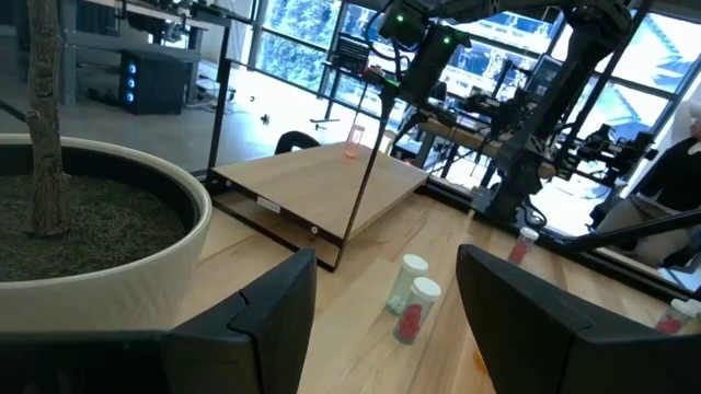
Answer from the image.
Straight-line range from the fingertips to the white cap at (424, 288): 22.7 centimetres.
